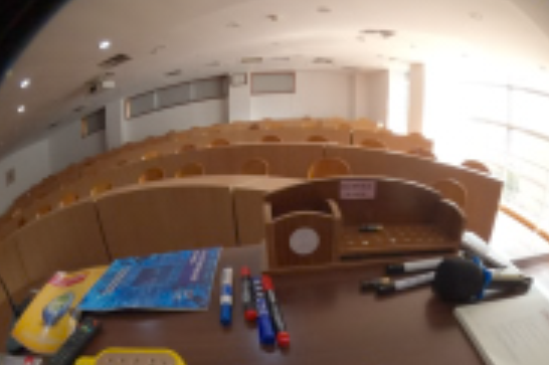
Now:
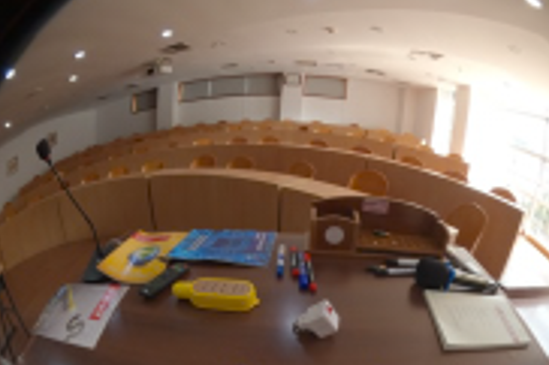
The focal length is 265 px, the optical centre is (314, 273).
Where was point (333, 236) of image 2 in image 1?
[303, 244]
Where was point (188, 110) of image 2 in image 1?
[136, 125]
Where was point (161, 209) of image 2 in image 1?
[112, 233]
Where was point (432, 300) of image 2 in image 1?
[471, 322]
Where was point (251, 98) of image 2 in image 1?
[198, 103]
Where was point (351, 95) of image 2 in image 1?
[300, 87]
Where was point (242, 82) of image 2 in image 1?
[188, 89]
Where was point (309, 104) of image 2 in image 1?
[257, 102]
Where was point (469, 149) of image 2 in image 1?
[428, 126]
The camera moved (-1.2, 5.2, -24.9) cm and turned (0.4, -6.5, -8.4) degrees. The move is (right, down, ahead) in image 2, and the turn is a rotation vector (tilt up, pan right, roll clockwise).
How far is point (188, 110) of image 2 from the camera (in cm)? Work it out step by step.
In image 1: (136, 125)
Lens distortion: too large to triangulate
Estimated depth ≈ 563.5 cm
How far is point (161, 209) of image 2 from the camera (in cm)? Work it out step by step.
In image 1: (112, 233)
Lens distortion: too large to triangulate
Estimated depth ≈ 248.2 cm
